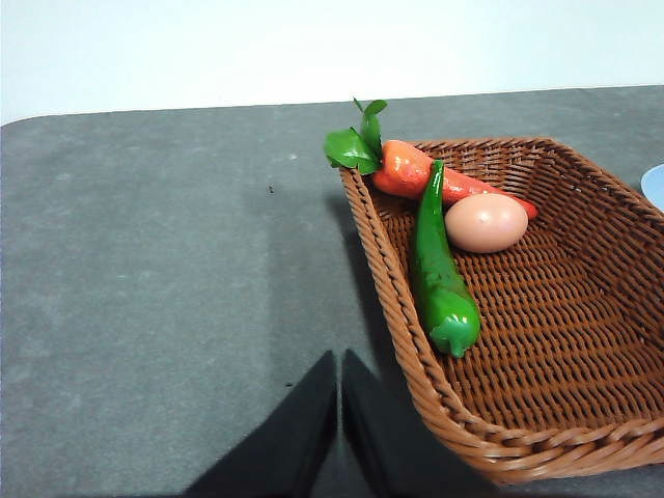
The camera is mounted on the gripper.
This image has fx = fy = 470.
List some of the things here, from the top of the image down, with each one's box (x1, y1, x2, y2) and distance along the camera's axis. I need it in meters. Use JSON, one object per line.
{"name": "brown wicker basket", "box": [340, 138, 664, 483], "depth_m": 0.261}
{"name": "orange carrot", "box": [371, 140, 537, 219], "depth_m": 0.366}
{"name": "green chili pepper", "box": [411, 160, 480, 358], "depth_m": 0.250}
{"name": "brown egg", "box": [445, 193, 528, 253], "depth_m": 0.336}

